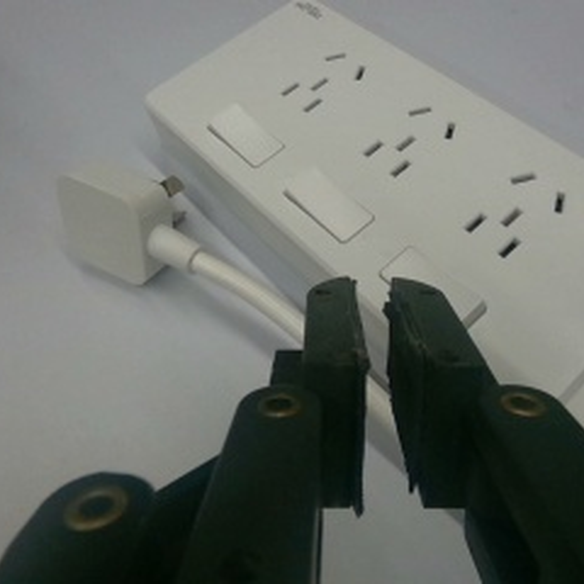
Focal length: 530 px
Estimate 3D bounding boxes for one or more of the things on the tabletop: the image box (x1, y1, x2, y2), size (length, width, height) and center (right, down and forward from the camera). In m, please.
- white power plug: [58, 163, 182, 285], [0.037, 0.031, 0.036], [-0.057, -0.023, 0.187] m

